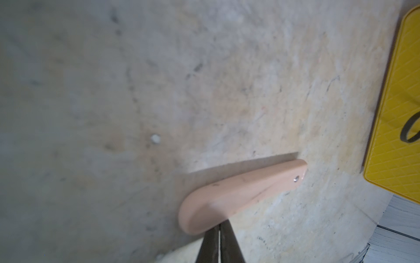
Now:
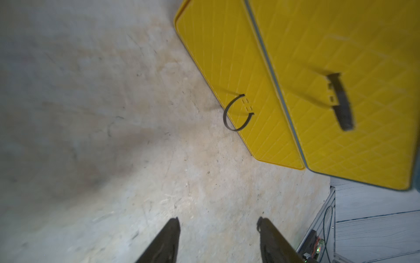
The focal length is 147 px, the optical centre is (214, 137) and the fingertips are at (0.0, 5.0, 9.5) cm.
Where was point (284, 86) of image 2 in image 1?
out of view
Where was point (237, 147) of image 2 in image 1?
[359, 158]
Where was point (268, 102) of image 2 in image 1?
out of view
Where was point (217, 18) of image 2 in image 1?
out of view
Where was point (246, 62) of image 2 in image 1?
out of view
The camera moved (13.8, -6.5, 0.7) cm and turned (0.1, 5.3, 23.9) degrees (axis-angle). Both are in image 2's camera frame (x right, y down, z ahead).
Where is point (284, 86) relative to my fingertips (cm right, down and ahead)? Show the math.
Match in image 1: out of view, so can't triangulate
Depth ≈ 11.3 cm
Right of the camera ≈ 5.4 cm
Down from the camera ≈ -3.7 cm
From the fingertips = (right, down, depth) − fingertips = (5.4, -3.7, 11.3) − (0.0, 5.0, 9.5) = (5.4, -8.7, 1.8) cm
Between the fingers? no
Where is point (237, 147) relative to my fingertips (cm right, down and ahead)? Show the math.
Match in image 1: (359, 158)
Lens distortion: small
Without the rotation = (359, 158) rotated by (-0.1, -5.3, -23.9) degrees = (331, 104)
Shift in x = 331 − 237 = 94 px
Pixels from centre = 331 − 214 = 117 px
Depth = (focal length × move right − pixels from centre × move ahead) / shift = (147 × 13.8 − 117 × 0.7) / 94 = (2028.6 − 81.9) / 94 = 1946.7 / 94 = 20.7 cm
Right of the camera = (x − centre x) × depth / focal length = (237 − 214) × 20.7 / 147 = 3.2 cm
Down from the camera = (y − centre y) × depth / focal length = (147 − 137) × 20.7 / 147 = 1.4 cm
From the fingertips = (right, down, depth) − fingertips = (3.2, 1.4, 20.7) − (0.0, 5.0, 9.5) = (3.2, -3.6, 11.2) cm
Between the fingers? no
